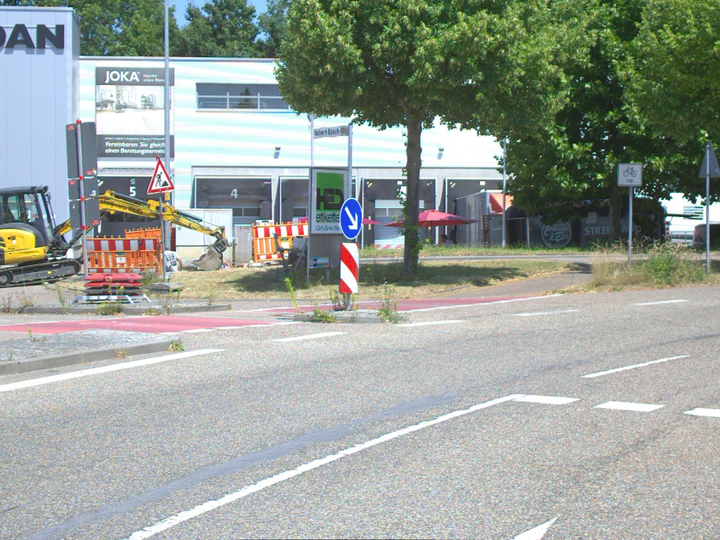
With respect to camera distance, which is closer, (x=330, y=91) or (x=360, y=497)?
(x=360, y=497)

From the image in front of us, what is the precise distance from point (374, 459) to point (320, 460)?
1.16 feet

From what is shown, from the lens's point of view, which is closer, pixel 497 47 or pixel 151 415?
pixel 151 415

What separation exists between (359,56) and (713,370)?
15.1m

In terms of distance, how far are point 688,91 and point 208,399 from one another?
22594 mm

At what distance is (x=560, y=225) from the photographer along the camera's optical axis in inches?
1896

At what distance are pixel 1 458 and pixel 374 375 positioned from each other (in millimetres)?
5873

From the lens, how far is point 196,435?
11.1 meters

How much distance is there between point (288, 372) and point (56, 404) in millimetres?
3198

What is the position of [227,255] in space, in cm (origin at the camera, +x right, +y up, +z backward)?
(-334, 36, -3864)

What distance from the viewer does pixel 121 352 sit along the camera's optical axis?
16.1 metres

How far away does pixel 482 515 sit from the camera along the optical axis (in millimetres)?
8333

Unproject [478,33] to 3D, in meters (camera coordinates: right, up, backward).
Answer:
(2.29, 4.56, -29.90)

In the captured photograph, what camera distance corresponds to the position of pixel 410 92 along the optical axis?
32.5 metres

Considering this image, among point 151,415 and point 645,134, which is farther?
point 645,134

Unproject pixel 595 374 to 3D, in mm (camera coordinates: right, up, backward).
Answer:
(2397, -1059, -15781)

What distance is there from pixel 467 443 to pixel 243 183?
194 ft

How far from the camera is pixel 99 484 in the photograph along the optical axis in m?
9.04

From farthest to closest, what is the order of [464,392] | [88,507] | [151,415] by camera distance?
[464,392] → [151,415] → [88,507]

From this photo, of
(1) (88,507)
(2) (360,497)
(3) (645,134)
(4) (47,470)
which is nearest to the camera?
(1) (88,507)

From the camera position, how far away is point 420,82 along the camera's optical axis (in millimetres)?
31038

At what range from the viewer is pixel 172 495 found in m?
8.65

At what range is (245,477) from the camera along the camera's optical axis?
30.8ft
